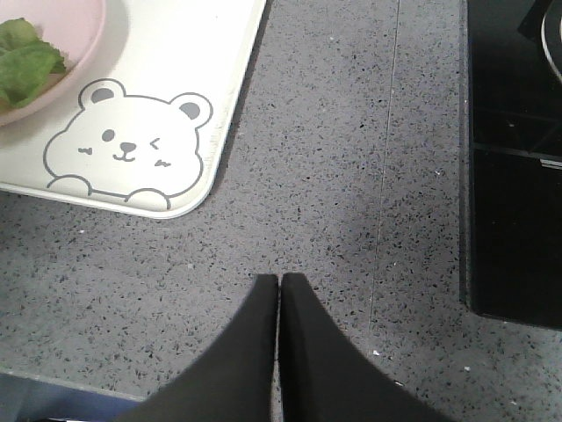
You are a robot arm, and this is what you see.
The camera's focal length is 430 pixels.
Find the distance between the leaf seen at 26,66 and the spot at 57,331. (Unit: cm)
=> 17.5 cm
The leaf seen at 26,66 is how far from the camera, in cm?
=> 29.1 cm
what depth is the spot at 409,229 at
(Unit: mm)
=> 291 mm
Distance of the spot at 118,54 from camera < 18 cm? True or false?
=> False
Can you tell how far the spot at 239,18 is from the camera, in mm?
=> 379 mm
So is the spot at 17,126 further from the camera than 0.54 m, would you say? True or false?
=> False
